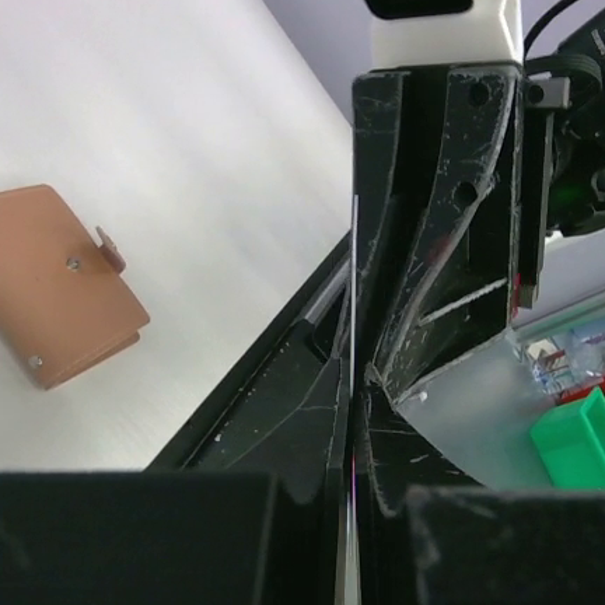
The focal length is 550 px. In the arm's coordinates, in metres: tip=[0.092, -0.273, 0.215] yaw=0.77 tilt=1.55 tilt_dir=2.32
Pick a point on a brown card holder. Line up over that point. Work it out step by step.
Brown card holder: at (20, 249)
Going straight down, the gripper lands at: (39, 529)
Error right in the picture ≈ -0.065 m
Error up in the picture ≈ 0.127 m
Picture right, in the arm's axes = (cos(yaw), sin(yaw)) = (cos(0.77), sin(0.77)) = (0.718, 0.696)
Picture up, in the arm's axes = (-sin(yaw), cos(yaw)) = (-0.696, 0.718)
Move = error right × picture right + error up × picture up = -0.065 × (0.718, 0.696) + 0.127 × (-0.696, 0.718) = (-0.135, 0.046) m
Goal = tip + move = (0.092, -0.273) + (-0.135, 0.046) = (-0.043, -0.227) m
Length of the move = √((-0.135)² + 0.046²) = 0.143 m
Already lined up (within 0.02 m)? 0.143 ≥ 0.02, so no
